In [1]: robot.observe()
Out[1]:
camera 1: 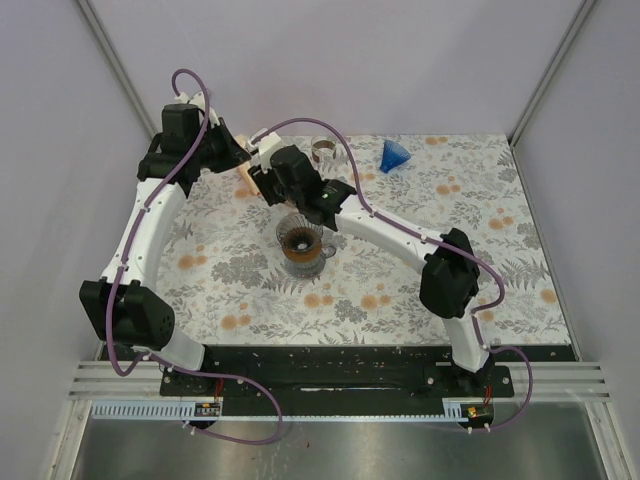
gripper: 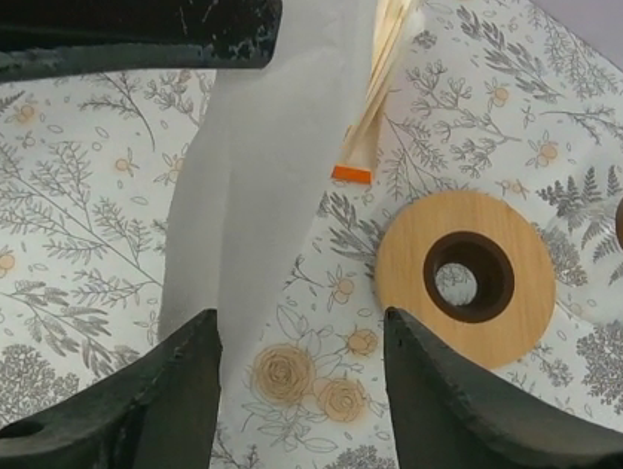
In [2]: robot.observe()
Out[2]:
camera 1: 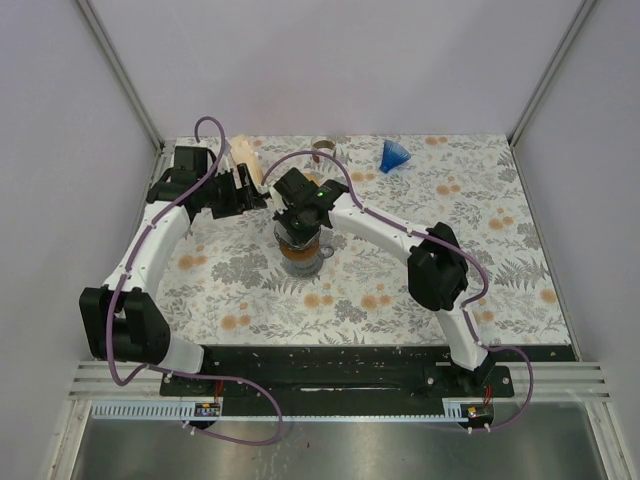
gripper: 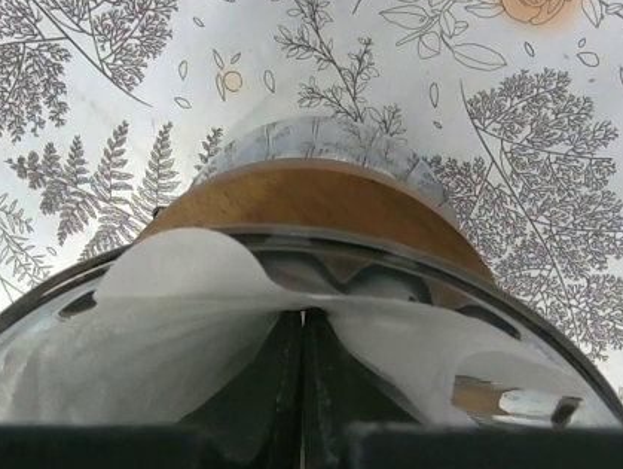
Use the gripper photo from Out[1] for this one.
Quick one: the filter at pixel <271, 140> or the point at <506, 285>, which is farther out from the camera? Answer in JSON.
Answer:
{"estimate": "point at <506, 285>"}
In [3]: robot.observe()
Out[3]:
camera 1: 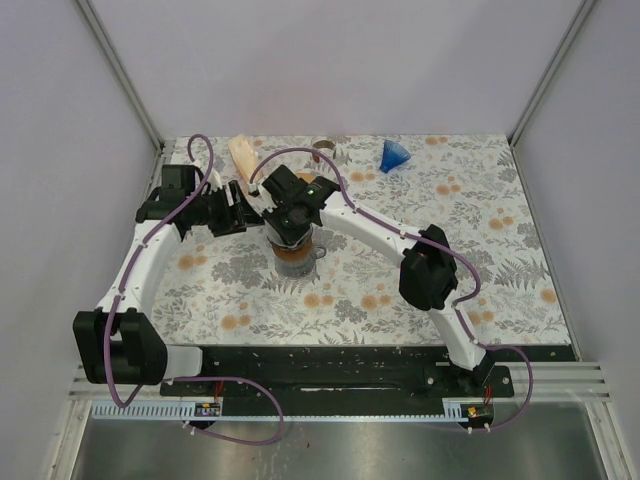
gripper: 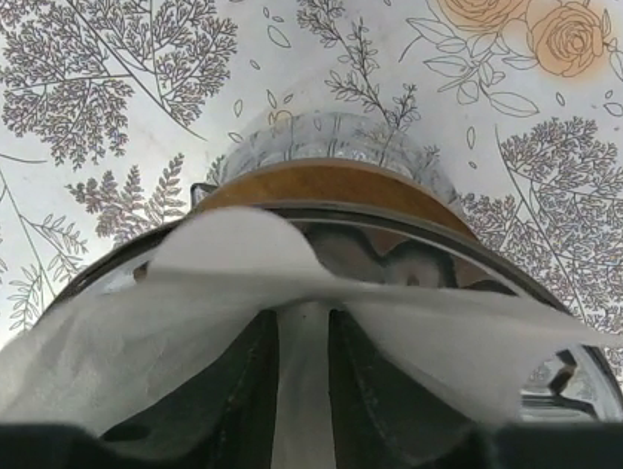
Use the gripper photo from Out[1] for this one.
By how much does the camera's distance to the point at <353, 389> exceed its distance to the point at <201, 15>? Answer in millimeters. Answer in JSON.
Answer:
{"estimate_mm": 280}
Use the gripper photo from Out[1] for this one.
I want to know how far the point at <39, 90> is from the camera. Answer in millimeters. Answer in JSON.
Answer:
{"estimate_mm": 412}
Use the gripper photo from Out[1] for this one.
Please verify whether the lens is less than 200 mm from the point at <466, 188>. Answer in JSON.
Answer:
{"estimate": false}
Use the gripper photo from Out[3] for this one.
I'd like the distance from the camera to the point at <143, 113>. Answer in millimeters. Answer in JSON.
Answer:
{"estimate_mm": 243}
